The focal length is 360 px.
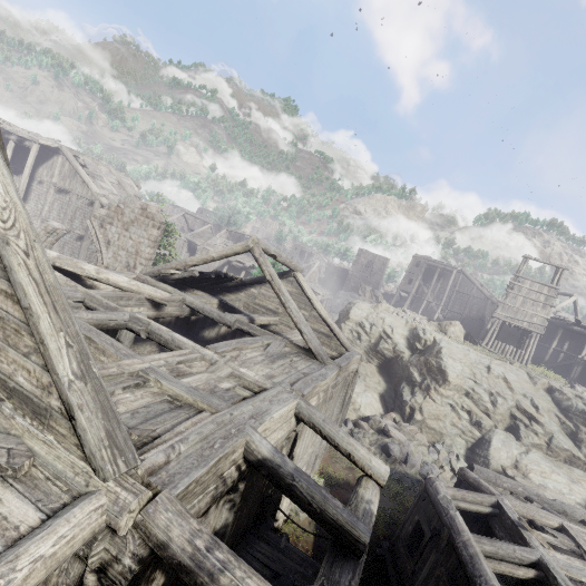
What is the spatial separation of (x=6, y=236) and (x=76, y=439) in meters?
2.57

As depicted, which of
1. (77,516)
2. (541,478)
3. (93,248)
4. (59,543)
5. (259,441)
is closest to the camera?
(59,543)

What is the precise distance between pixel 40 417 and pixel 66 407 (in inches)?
18.6

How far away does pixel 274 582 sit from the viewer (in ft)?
22.0

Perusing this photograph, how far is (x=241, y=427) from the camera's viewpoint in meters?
5.88

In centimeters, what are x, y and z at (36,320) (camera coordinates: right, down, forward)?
(-293, 32, 418)

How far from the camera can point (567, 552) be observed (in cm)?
947

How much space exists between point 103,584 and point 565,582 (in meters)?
9.93

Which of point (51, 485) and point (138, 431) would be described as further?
point (138, 431)

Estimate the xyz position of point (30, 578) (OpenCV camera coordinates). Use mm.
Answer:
(-2130, 2332, 2948)

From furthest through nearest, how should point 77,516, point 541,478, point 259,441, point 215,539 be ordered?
point 541,478
point 259,441
point 215,539
point 77,516

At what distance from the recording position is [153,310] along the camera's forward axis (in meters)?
12.6

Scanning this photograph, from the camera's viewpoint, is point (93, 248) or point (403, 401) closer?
point (403, 401)

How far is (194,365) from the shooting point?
26.5ft

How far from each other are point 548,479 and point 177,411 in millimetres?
20415

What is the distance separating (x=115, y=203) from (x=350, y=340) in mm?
17781

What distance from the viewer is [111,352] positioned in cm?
699

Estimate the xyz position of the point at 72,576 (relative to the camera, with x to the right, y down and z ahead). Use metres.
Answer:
(-2.28, 2.95, 3.75)

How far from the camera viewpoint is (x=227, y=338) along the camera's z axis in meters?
19.2

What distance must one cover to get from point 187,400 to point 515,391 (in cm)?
2149

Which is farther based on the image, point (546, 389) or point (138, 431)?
point (546, 389)

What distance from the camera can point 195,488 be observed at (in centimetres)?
443

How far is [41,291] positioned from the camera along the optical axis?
431 cm
